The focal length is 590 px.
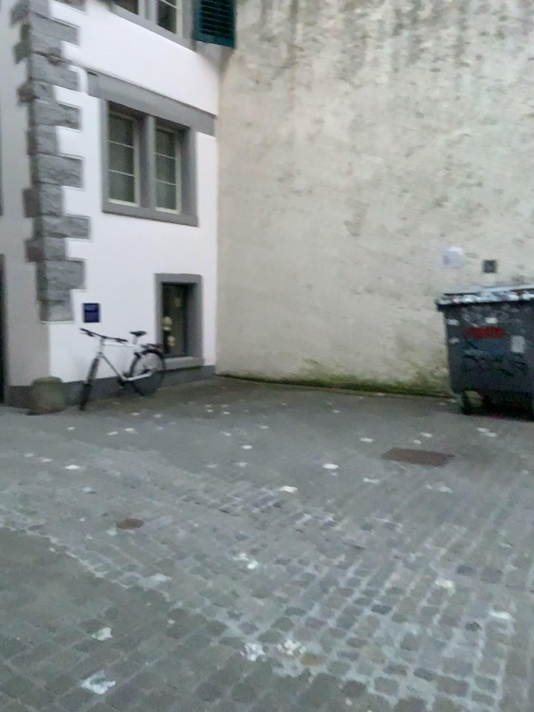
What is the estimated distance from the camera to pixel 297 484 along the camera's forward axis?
4453 millimetres

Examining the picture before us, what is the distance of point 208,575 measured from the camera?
2.95m

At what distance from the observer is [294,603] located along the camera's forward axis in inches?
105

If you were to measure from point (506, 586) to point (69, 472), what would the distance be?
135 inches

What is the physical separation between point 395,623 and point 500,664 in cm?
44

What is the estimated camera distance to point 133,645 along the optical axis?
7.60 feet

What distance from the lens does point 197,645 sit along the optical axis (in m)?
2.32

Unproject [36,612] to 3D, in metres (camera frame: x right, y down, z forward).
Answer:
(-1.00, 1.14, 2.57)

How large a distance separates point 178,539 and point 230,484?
111cm

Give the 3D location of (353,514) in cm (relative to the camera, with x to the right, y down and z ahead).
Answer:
(56, 106, 379)

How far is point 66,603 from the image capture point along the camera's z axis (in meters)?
2.65

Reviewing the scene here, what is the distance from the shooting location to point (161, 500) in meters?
4.14

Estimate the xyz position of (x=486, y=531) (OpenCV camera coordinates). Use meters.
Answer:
(1.29, 1.07, 3.47)

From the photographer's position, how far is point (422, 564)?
10.1ft

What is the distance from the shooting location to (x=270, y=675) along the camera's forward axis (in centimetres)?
214
